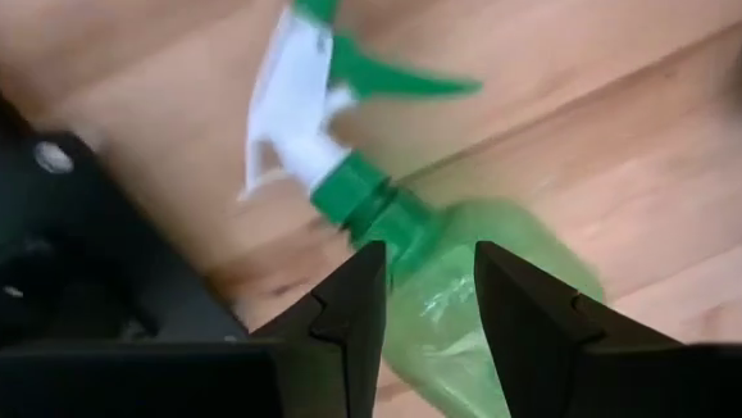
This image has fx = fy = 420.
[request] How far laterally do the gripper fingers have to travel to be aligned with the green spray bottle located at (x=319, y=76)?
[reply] 3.7cm left, approximately.
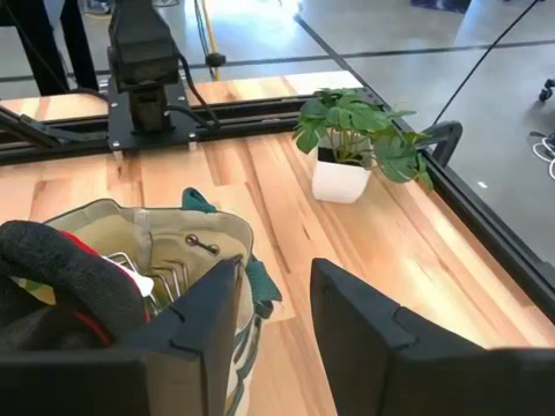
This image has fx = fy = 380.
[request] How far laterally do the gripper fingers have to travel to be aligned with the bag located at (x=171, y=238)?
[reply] 6.3cm left, approximately.
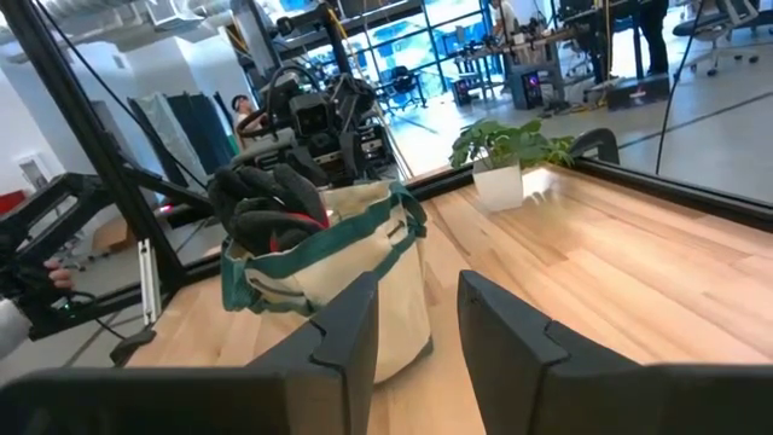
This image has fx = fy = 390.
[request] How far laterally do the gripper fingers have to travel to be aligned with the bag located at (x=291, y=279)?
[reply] 8.0cm left, approximately.
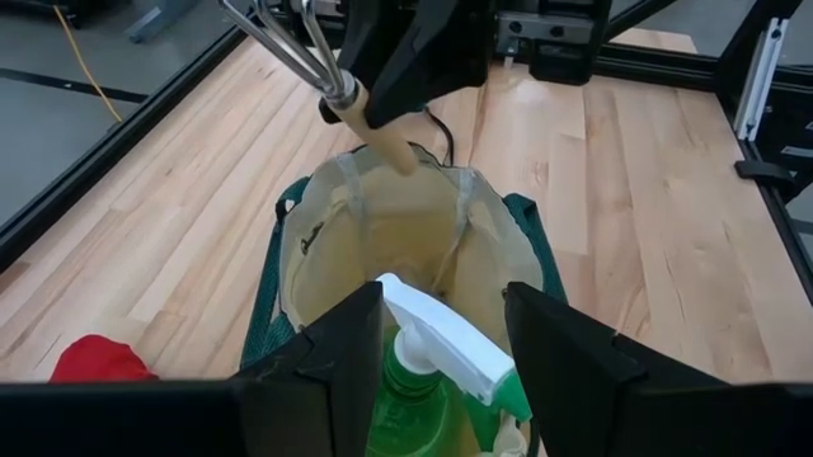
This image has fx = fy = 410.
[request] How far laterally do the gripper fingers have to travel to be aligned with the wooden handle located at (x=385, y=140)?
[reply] 2.2cm left, approximately.
